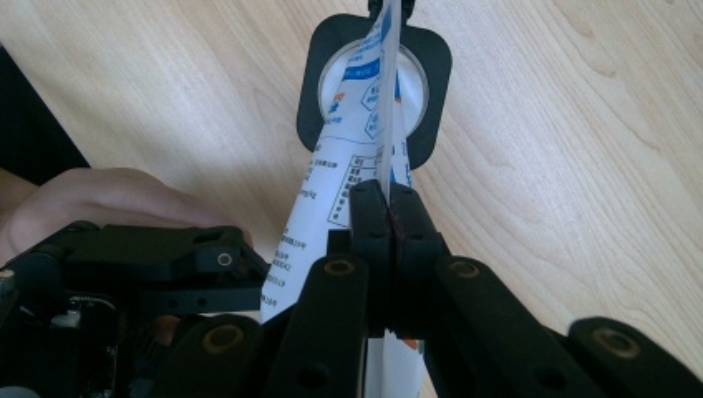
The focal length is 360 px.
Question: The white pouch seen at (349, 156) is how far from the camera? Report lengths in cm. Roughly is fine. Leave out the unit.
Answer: 14

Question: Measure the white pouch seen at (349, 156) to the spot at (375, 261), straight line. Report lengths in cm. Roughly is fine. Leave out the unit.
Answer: 7

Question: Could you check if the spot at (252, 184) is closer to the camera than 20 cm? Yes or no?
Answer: No

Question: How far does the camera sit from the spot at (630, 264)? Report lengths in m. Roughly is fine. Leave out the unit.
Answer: 0.27

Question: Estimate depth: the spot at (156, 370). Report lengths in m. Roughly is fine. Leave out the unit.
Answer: 0.14

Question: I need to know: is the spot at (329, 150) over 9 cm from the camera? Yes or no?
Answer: Yes

